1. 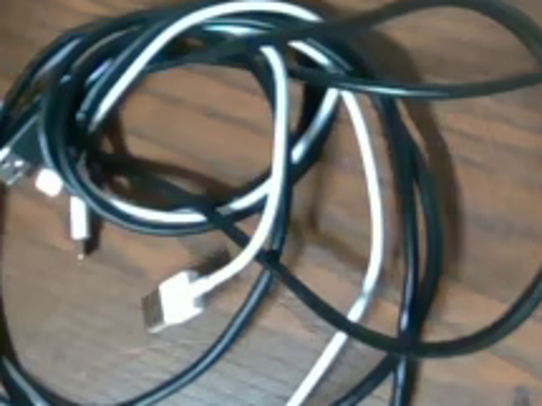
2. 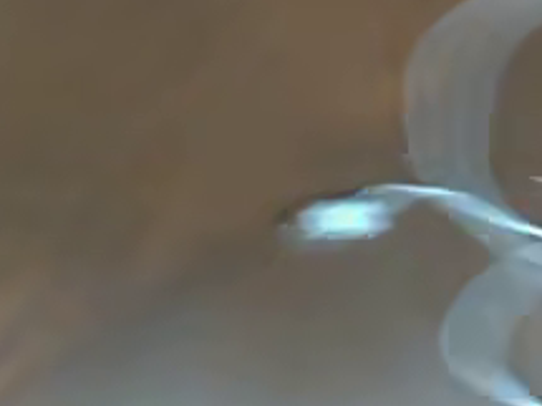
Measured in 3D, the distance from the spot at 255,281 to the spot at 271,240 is 1.9 cm.
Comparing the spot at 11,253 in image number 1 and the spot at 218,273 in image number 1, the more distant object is the spot at 11,253 in image number 1.
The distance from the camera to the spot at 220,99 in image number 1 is 28.6 cm.
